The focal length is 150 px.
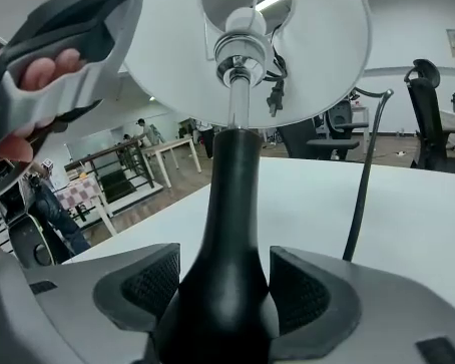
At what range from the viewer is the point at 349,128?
94.0 centimetres

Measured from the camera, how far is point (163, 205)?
6.848ft

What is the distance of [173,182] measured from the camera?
2876mm

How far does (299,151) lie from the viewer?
924 mm

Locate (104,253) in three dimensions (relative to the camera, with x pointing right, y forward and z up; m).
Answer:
(-0.220, 0.217, -0.134)

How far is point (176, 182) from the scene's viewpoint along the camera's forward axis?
291.0 cm

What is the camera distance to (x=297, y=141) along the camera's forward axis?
0.92 meters

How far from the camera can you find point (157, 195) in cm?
251.0

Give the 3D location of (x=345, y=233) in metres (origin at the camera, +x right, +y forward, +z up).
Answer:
(0.156, 0.169, -0.070)

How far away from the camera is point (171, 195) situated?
7.754ft

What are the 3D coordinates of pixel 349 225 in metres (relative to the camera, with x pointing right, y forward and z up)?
(0.170, 0.180, -0.062)

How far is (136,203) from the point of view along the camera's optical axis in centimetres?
233.9
